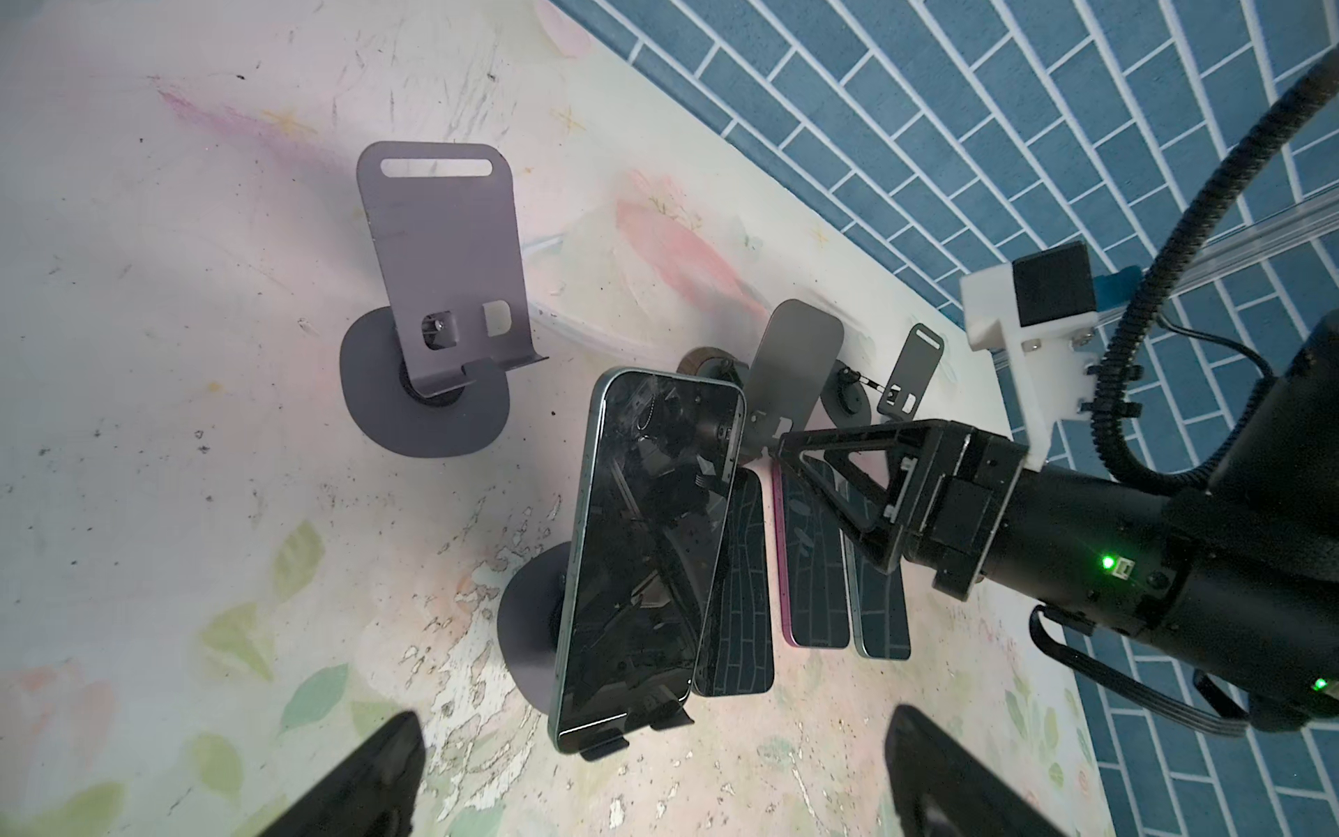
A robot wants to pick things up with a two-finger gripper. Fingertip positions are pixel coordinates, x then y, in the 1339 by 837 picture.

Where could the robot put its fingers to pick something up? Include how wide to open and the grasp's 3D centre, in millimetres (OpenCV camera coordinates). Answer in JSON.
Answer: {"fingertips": [[352, 306], [535, 273]], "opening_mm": 82, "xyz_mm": [-85, -68, 202]}

